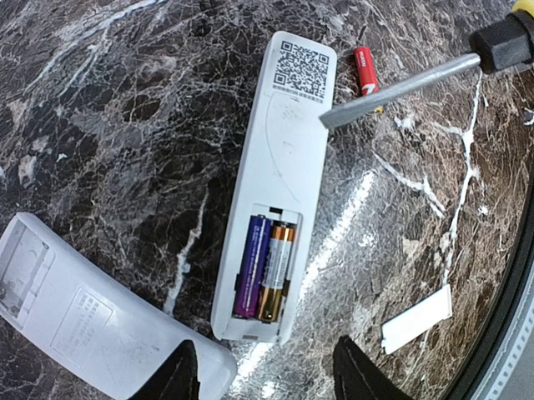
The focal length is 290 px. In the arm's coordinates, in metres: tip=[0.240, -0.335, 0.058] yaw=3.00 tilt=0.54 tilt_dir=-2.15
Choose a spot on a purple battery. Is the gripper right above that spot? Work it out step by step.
Purple battery: pixel (259, 235)
Where the gripper would land: (252, 328)
Offset right in the image ~ 0.003 m
Offset up in the image ~ 0.042 m
Image right, in the arm's axes = (cos(yaw), sin(yaw)) = (cos(3.00), sin(3.00)) = (-0.990, 0.141)
Image up, in the arm's axes = (-sin(yaw), cos(yaw)) = (-0.141, -0.990)
Move = offset right * image right + offset up * image up = 0.003 * (-0.990, 0.141) + 0.042 * (-0.141, -0.990) = (-0.009, -0.041) m
Target = tip + move = (0.240, -0.335) + (-0.009, -0.041) = (0.231, -0.376) m
Length of the move = sqrt((-0.009)**2 + (-0.041)**2) = 0.042 m
Lined up (within 0.02 m)? 0.042 >= 0.02, so no
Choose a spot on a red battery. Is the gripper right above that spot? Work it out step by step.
Red battery: pixel (368, 79)
Where the gripper would land: (252, 328)
Offset right in the image ~ 0.074 m
Offset up in the image ~ 0.129 m
Image right, in the arm's axes = (cos(yaw), sin(yaw)) = (cos(3.00), sin(3.00)) = (-0.990, 0.141)
Image up, in the arm's axes = (-sin(yaw), cos(yaw)) = (-0.141, -0.990)
Move = offset right * image right + offset up * image up = 0.074 * (-0.990, 0.141) + 0.129 * (-0.141, -0.990) = (-0.091, -0.117) m
Target = tip + move = (0.240, -0.335) + (-0.091, -0.117) = (0.149, -0.452) m
Length of the move = sqrt((-0.091)**2 + (-0.117)**2) = 0.148 m
Lined up (within 0.02 m)? 0.148 >= 0.02, so no
